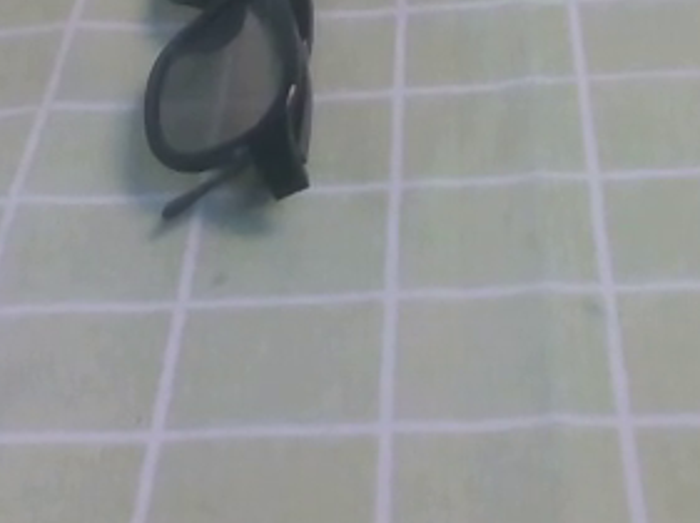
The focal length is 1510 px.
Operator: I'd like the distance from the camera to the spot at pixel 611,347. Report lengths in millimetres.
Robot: 327 mm
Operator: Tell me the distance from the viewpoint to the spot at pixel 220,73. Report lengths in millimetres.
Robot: 384 mm
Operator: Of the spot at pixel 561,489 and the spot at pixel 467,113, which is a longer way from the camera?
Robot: The spot at pixel 467,113
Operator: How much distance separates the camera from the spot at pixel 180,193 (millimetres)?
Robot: 380 mm
